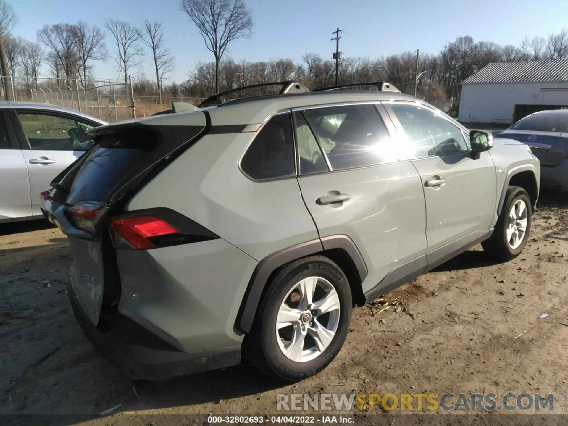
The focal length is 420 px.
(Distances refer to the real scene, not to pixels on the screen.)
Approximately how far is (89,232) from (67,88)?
2596 centimetres

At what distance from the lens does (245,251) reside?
2209 mm

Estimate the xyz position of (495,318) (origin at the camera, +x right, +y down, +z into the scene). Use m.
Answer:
(1.74, 0.87, 3.43)

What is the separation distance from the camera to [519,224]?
4586mm

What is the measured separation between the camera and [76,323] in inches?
134

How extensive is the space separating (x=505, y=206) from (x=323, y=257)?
8.66ft

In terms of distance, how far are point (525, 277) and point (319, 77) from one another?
59.5 meters

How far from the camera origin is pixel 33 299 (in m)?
3.82

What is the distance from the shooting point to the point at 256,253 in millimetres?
2242

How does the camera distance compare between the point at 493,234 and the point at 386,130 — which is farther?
the point at 493,234

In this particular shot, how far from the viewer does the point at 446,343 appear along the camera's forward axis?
308 cm

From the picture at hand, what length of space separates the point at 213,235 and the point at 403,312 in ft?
6.95

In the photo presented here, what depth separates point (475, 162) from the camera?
3.81 m

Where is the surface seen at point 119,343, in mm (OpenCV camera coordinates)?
(-867, 690, 2191)

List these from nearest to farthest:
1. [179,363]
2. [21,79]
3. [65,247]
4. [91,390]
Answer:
[179,363]
[91,390]
[65,247]
[21,79]

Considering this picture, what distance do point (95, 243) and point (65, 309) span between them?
1.85m

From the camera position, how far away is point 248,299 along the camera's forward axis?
2260 millimetres

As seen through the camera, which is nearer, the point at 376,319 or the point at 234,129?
the point at 234,129

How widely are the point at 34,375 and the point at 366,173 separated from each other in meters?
2.62

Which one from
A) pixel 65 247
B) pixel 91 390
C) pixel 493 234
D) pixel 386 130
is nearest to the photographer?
pixel 91 390

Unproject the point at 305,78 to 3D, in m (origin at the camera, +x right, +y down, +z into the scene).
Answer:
(3.14, -19.90, 61.69)

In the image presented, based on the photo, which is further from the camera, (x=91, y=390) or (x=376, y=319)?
(x=376, y=319)

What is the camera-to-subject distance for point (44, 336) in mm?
3225
